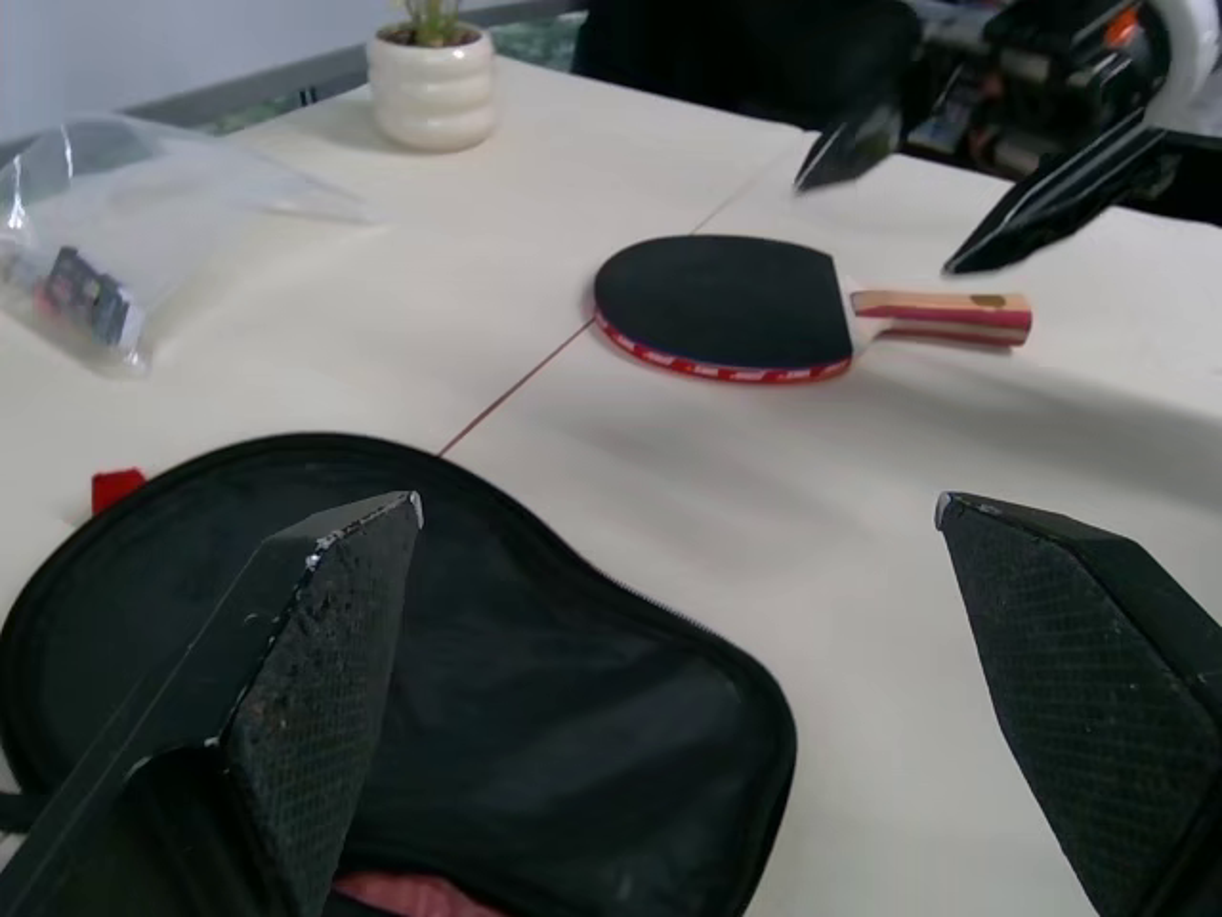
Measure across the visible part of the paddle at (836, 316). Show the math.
True size: about 24.1 cm
Edge pixels: (593, 297), (1027, 331)
Size in pixels = sqrt((1027 - 593)^2 + (331 - 297)^2) = 435 px
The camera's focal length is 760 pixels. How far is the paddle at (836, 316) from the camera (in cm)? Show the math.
Distance = focal length * true size / size in pixels = 760 * 24.1 / 435 = 42.1 cm
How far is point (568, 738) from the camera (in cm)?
23.6
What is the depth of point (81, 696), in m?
0.23
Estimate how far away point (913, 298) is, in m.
0.42
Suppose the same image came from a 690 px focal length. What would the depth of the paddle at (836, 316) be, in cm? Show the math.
Distance = focal length * true size / size in pixels = 690 * 24.1 / 435 = 38.2 cm
